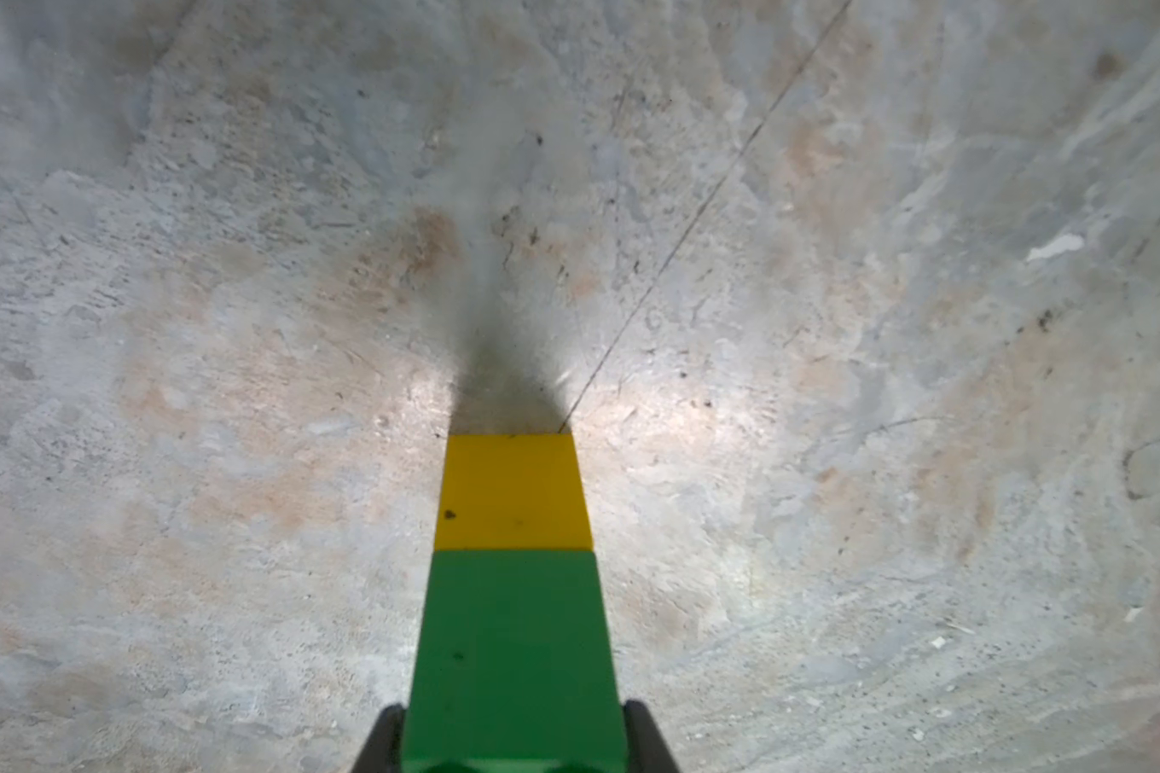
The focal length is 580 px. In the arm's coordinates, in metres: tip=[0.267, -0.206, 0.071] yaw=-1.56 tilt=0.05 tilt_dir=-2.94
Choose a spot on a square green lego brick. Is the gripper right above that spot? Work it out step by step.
Square green lego brick: pixel (515, 728)
Where the gripper would land: (514, 725)
Gap right in the picture ≈ 0.000 m
Gap up in the picture ≈ 0.014 m
Picture right, in the arm's axes = (cos(yaw), sin(yaw)) = (cos(-1.56), sin(-1.56)) = (0.011, -1.000)
Picture up, in the arm's axes = (-sin(yaw), cos(yaw)) = (1.000, 0.011)
Move = gap right · picture right + gap up · picture up = 0.000 · (0.011, -1.000) + 0.014 · (1.000, 0.011) = (0.014, 0.000) m
New position = tip + move = (0.267, -0.206) + (0.014, 0.000) = (0.281, -0.206) m
Distance to move = √(0.014² + 0.000²) = 0.014 m
Lined up (within 0.02 m)? 0.014 < 0.02, so yes
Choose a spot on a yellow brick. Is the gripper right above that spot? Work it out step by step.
Yellow brick: pixel (509, 497)
Where the gripper would land: (514, 725)
Gap right in the picture ≈ 0.000 m
Gap up in the picture ≈ 0.014 m
Picture right, in the arm's axes = (cos(yaw), sin(yaw)) = (cos(-1.56), sin(-1.56)) = (0.011, -1.000)
Picture up, in the arm's axes = (-sin(yaw), cos(yaw)) = (1.000, 0.011)
Move = gap right · picture right + gap up · picture up = 0.000 · (0.011, -1.000) + 0.014 · (1.000, 0.011) = (0.014, 0.000) m
New position = tip + move = (0.267, -0.206) + (0.014, 0.000) = (0.281, -0.206) m
Distance to move = √(0.014² + 0.000²) = 0.014 m
Lined up (within 0.02 m)? 0.014 < 0.02, so yes
